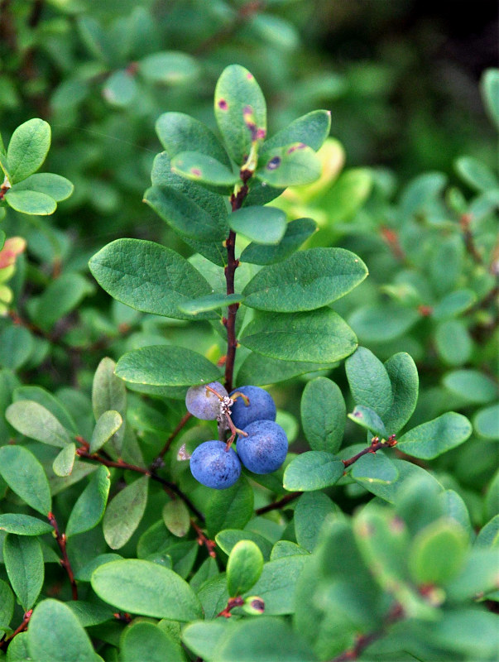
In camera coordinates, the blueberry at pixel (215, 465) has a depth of fourteen centimetres.
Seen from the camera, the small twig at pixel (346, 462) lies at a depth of fourteen centimetres.
